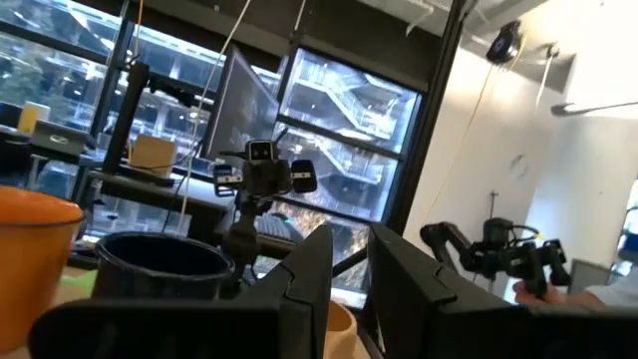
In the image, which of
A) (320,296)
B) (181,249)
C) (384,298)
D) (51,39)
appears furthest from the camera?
(51,39)

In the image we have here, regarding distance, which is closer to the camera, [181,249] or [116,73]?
[181,249]

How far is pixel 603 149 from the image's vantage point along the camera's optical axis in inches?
126.78

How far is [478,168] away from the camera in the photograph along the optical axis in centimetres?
369.4

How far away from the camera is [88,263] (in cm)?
70.0

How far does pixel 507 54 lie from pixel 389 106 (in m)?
1.384

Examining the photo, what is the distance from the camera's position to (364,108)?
3.835 m

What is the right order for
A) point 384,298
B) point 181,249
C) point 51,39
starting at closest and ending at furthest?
point 384,298, point 181,249, point 51,39

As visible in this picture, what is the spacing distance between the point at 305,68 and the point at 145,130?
1.853m

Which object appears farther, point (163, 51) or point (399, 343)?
point (163, 51)

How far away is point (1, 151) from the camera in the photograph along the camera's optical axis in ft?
5.984

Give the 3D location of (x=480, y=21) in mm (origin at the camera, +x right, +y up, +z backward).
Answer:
(1738, 1768, -3494)

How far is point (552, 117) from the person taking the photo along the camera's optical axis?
12.001 feet

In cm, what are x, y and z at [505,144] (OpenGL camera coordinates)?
(211.1, 44.9, -367.9)

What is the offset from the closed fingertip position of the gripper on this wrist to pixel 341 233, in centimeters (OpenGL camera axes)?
(23.0, -60.5, -388.5)

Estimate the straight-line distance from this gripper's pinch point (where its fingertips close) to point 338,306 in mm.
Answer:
236

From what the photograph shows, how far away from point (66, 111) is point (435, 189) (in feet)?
12.888

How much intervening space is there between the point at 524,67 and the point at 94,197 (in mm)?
4254

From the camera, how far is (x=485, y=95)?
362.6 centimetres

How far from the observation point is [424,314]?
6.0cm

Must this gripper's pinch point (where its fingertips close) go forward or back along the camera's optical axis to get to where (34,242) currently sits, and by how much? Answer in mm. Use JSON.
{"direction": "forward", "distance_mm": 106}

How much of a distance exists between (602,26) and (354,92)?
8.489ft

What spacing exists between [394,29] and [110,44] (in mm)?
3016

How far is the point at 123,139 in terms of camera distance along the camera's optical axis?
1113 mm

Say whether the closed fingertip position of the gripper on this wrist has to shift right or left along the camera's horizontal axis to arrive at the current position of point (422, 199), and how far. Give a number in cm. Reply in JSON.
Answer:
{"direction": "right", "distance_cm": 111.7}

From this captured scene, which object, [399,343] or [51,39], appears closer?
[399,343]

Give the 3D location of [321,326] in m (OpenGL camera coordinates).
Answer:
(0.000, -0.029, -0.066)
